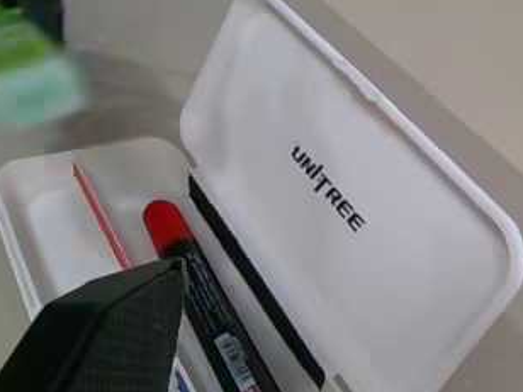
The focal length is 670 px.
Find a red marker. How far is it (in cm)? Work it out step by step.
Pixel: (216, 318)
Endpoints: (193, 329), (232, 307)
Apparent size = sqrt((232 - 193)^2 + (329 - 307)^2) = 45 px
Actual size ≈ 1.7 cm
Depth = focal length * actual size / apparent size = 670 * 1.7 / 45 = 25.3 cm
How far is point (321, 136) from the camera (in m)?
0.264
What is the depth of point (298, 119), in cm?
27.3
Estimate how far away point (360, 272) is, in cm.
25.0
